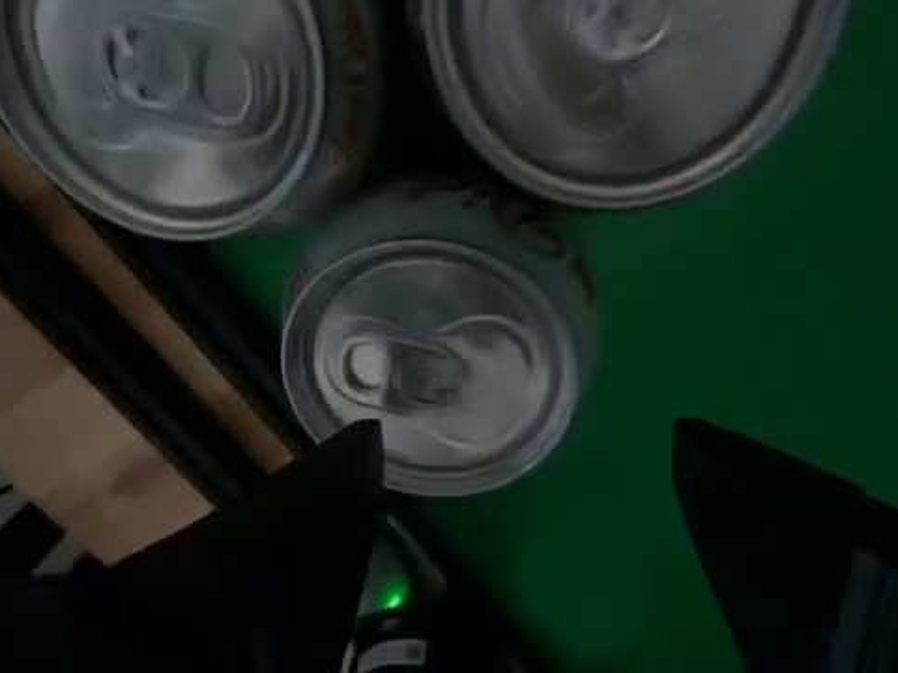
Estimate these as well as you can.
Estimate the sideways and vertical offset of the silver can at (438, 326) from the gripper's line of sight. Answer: 1.5 cm left and 2.2 cm up in the end effector's frame.
